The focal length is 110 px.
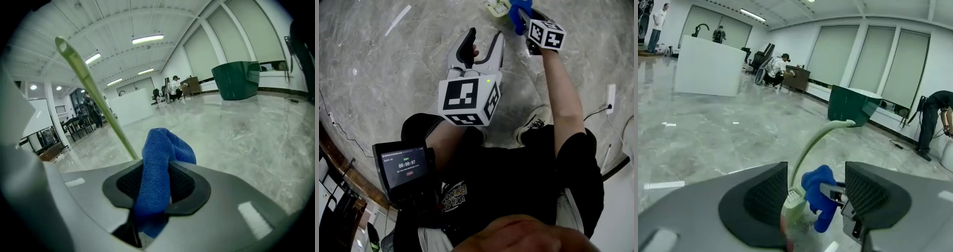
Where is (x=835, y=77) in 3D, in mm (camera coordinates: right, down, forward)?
(1130, -1435, 3017)

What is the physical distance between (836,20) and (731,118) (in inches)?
162.52

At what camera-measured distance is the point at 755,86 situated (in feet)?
7.73

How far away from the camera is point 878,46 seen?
78.15 inches

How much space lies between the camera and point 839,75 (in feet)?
9.55

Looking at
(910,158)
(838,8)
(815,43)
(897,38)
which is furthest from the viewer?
(815,43)

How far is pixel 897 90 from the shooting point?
1.85m

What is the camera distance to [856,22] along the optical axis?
217.8 centimetres

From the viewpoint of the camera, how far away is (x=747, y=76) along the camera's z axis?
3.72 metres

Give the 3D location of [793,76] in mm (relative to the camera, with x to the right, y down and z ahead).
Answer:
(-105, -1522, 3346)

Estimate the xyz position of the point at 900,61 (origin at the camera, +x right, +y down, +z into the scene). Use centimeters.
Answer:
(234.8, -144.9, 167.1)

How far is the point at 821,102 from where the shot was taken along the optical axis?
2.95 metres

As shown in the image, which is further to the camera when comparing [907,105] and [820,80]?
[820,80]

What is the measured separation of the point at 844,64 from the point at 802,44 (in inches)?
80.76

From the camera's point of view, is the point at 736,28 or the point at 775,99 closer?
the point at 775,99

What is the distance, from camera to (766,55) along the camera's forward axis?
4951 mm

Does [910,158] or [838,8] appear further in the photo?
[838,8]

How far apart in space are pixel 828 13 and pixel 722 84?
3845mm

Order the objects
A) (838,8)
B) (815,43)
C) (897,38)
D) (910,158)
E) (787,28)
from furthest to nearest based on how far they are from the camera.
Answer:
1. (787,28)
2. (815,43)
3. (838,8)
4. (897,38)
5. (910,158)

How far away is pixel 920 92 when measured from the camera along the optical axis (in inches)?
57.25

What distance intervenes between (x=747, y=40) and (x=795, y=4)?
3782 millimetres

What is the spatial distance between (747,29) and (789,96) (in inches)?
215.24

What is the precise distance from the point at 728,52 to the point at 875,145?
6.489 ft
